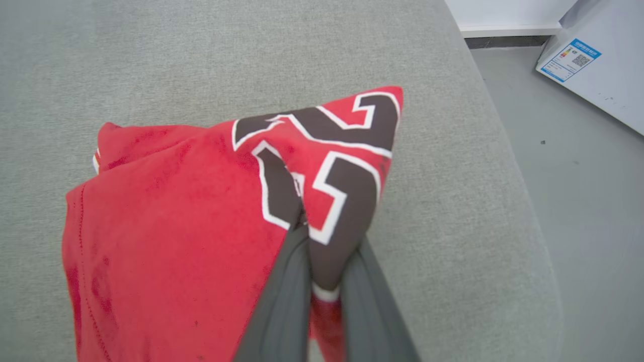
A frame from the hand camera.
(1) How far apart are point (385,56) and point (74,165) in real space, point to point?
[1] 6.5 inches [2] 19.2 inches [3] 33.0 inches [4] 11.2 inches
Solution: 4
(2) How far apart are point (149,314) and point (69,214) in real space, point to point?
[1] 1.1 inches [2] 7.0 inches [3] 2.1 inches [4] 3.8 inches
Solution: 4
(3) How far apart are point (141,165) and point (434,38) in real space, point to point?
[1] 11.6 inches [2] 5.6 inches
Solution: 1
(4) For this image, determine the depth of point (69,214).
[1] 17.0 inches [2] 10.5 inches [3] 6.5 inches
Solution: 3
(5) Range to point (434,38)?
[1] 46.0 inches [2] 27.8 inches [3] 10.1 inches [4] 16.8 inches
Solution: 3
